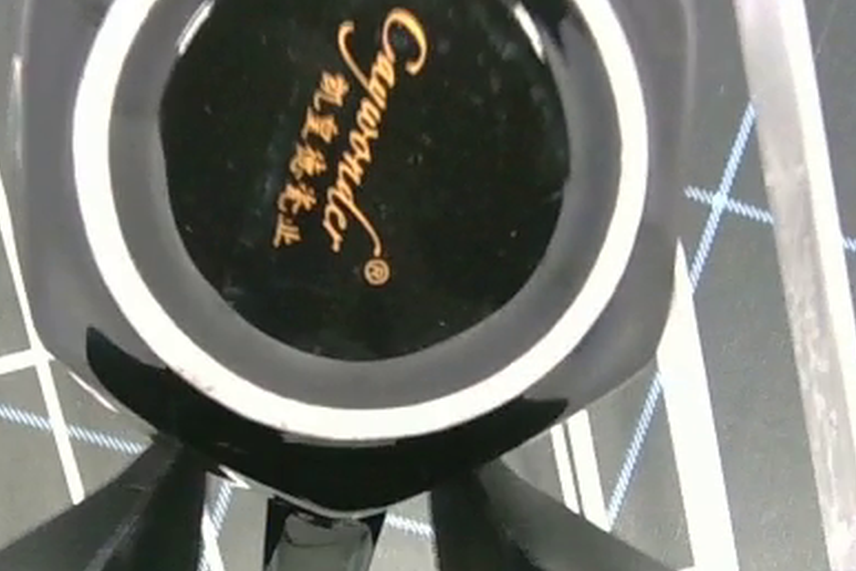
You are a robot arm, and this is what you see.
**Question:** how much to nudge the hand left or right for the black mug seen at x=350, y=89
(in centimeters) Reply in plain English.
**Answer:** Centering the tool tip on the black mug calls for a sideways translation of 0.4 cm to the right.

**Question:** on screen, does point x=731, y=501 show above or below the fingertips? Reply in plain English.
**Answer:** Point x=731, y=501 appears below the fingertips in the shot.

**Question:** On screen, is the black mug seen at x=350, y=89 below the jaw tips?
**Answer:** No.

